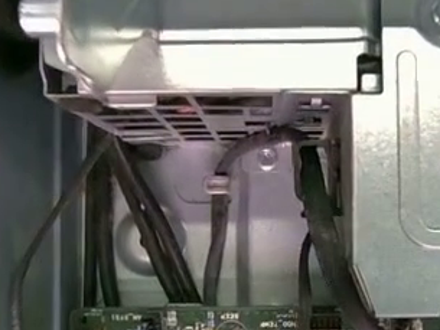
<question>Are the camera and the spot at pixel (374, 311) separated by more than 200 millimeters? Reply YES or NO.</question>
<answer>NO.</answer>
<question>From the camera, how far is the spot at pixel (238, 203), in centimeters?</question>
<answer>23.0 centimeters.</answer>
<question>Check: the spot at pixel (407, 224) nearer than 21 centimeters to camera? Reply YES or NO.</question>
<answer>YES.</answer>
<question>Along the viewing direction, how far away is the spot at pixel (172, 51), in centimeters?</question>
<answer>14.0 centimeters.</answer>
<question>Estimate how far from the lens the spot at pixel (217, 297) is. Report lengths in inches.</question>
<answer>8.9 inches.</answer>
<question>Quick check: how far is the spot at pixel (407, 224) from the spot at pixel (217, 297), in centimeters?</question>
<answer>11.4 centimeters.</answer>
